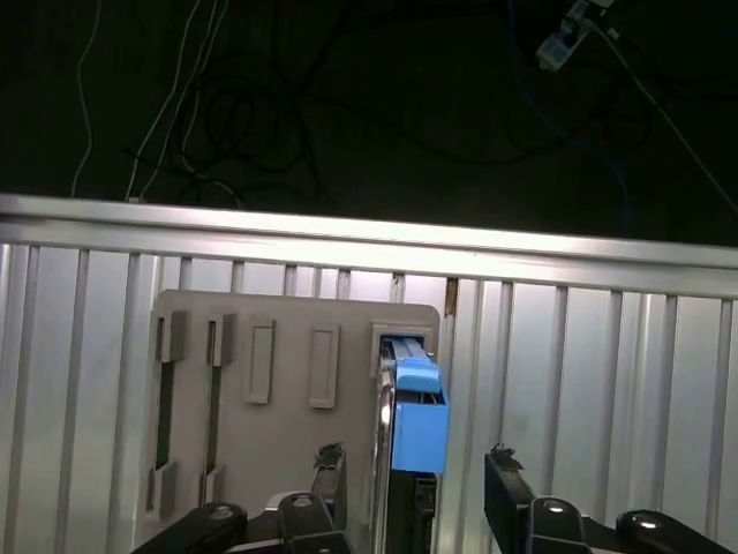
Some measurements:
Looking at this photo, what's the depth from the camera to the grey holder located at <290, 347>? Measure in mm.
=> about 328 millimetres
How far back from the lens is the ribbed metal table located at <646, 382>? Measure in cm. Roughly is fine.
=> about 33 centimetres
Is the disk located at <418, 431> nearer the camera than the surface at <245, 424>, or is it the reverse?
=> the disk located at <418, 431>
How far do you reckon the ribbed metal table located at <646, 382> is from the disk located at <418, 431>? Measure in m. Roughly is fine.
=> about 0.24 metres
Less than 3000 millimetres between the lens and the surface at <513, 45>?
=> yes
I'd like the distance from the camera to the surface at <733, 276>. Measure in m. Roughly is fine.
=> about 0.33 metres
